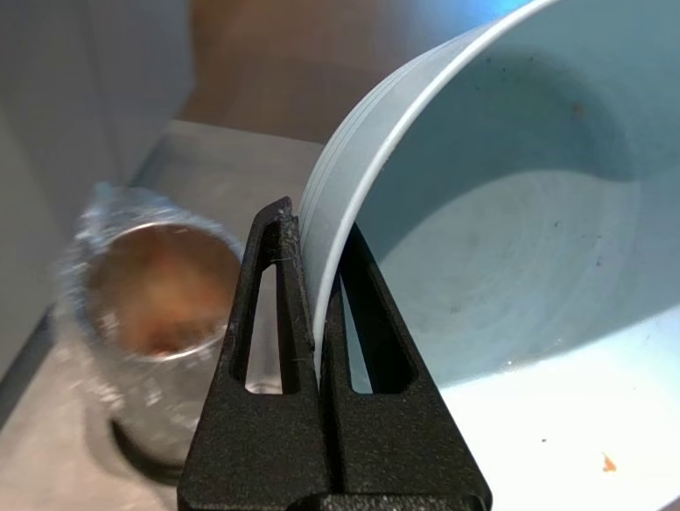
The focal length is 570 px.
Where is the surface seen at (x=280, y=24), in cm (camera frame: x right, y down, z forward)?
(-16.9, -64.6, 157.6)

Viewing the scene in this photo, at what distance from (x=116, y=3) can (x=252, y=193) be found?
0.438 metres

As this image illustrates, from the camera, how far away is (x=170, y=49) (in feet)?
3.294

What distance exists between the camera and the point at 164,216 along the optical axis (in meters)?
0.662

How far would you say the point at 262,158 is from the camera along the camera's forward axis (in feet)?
3.907

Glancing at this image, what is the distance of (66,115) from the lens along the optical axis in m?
0.719

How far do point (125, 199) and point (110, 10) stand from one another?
0.319m

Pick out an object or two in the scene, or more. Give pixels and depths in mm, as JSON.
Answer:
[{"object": "shiny bag-lined metal trash bin", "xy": [148, 309], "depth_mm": 725}]

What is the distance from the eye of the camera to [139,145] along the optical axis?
3.156 ft

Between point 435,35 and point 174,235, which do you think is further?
point 435,35

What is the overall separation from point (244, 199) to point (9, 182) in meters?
0.516

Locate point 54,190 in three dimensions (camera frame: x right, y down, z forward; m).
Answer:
(-0.392, -0.089, 0.733)

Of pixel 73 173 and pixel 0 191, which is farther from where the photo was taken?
pixel 73 173

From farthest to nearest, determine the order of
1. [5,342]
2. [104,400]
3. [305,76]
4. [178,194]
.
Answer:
[305,76] > [178,194] > [5,342] > [104,400]

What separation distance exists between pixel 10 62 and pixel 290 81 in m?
0.874

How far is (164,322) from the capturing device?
755mm

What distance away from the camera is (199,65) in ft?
4.601

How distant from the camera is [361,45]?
5.085ft
